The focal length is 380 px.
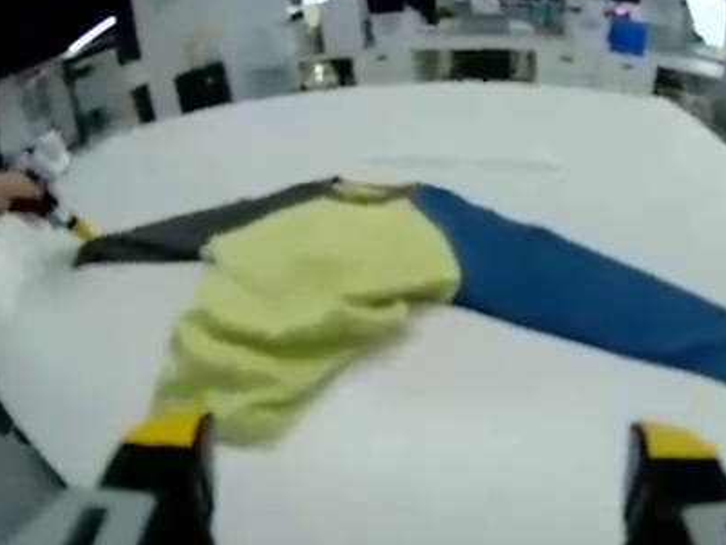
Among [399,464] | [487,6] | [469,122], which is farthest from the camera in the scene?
[487,6]

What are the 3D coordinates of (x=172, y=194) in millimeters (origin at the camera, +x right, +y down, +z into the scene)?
(-362, -138, 642)

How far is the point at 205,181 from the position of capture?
660mm

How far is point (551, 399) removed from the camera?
0.746 feet

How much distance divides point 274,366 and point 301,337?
0.029 m

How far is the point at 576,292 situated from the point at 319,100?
0.983 meters

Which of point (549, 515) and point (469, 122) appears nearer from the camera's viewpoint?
point (549, 515)

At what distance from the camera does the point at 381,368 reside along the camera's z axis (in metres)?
0.279

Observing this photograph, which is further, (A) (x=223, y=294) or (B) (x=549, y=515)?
(A) (x=223, y=294)

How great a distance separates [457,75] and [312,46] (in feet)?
4.422

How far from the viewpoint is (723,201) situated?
354mm

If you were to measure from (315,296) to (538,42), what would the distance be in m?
2.362

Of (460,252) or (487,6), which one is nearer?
(460,252)

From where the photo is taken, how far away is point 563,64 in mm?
1842

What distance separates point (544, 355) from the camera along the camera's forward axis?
25.7 cm

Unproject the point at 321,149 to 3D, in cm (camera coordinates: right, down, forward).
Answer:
(-8.1, -22.7, 67.9)

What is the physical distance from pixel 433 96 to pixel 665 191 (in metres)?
0.652

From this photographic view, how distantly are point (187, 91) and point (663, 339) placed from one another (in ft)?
9.866

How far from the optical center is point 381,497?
201mm

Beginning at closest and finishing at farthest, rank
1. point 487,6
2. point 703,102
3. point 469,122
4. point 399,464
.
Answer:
point 399,464 → point 469,122 → point 703,102 → point 487,6

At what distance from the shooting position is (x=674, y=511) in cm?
4.7

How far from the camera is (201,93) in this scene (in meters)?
2.376

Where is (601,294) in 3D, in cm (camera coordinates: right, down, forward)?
(20.8, 2.3, 28.6)
